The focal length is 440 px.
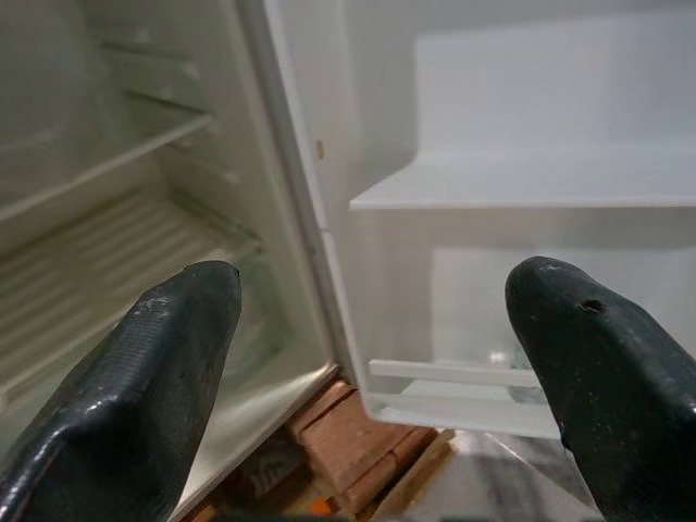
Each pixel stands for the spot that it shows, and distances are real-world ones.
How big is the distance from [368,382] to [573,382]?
51.0 cm

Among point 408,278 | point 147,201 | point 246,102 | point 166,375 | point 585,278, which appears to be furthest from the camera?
point 147,201

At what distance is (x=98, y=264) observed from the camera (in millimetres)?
606

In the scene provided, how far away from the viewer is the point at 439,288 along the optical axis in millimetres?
541

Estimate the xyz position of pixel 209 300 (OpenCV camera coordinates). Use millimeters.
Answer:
(-26, 7, 81)

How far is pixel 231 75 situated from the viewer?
1.435 ft

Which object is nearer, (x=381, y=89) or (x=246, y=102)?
(x=381, y=89)

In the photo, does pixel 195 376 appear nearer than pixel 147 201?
Yes

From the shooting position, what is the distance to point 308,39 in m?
0.32

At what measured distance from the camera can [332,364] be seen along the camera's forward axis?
0.76 metres

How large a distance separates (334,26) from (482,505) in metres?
0.81

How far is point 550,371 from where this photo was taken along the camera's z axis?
84mm

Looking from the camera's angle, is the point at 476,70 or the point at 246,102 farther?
the point at 246,102

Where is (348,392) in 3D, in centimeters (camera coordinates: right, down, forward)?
(-0.5, 23.1, 77.1)

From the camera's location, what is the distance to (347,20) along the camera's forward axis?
349mm

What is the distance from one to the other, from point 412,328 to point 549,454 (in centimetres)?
46.5

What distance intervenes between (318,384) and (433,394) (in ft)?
0.78

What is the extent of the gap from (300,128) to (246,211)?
0.29m

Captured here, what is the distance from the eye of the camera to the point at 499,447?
856mm

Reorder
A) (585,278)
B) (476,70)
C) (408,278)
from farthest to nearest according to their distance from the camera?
(408,278) > (476,70) > (585,278)

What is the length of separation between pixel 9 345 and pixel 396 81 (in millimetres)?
533

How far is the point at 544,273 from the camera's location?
90mm

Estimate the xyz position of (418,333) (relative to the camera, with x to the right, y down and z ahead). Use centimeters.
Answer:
(9.2, 10.1, 60.7)
